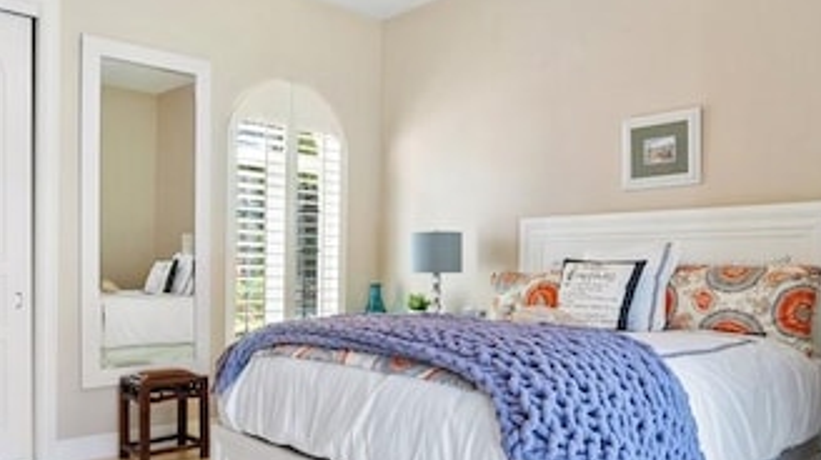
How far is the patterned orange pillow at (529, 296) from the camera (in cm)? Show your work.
Opposite edges: (491, 296), (558, 296)
Actual span ≈ 32.8 cm
Span in pixels = 558 - 491 = 67 px
Focal length ≈ 650 px
Distance from the camera = focal length × actual span / span in pixels = 650 × 32.8 / 67 = 318.2 cm
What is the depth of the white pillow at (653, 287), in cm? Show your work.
Opposite edges: (664, 242), (644, 332)
Actual span ≈ 38.9 cm
Span in pixels = √((664 - 644)² + (332 - 242)²) = 92 px
Distance from the camera = focal length × actual span / span in pixels = 650 × 38.9 / 92 = 274.8 cm
